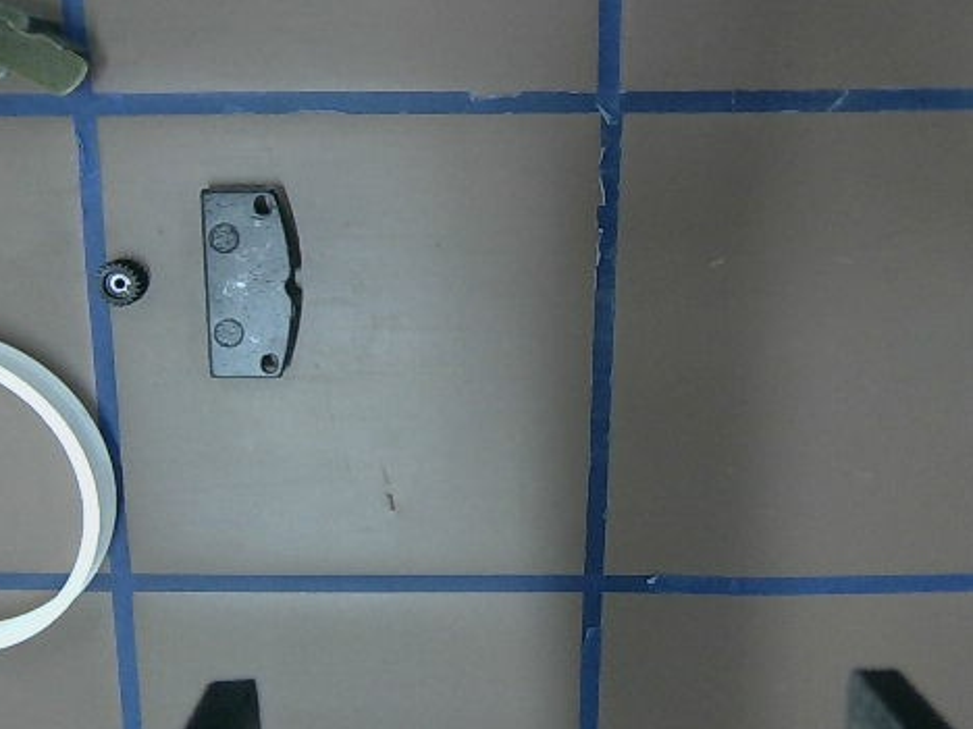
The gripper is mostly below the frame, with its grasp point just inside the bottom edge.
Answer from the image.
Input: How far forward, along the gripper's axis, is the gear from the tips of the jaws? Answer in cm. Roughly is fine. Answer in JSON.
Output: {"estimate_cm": 30}
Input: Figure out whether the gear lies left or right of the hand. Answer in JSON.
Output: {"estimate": "left"}
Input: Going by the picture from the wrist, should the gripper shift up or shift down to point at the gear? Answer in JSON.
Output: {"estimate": "up"}
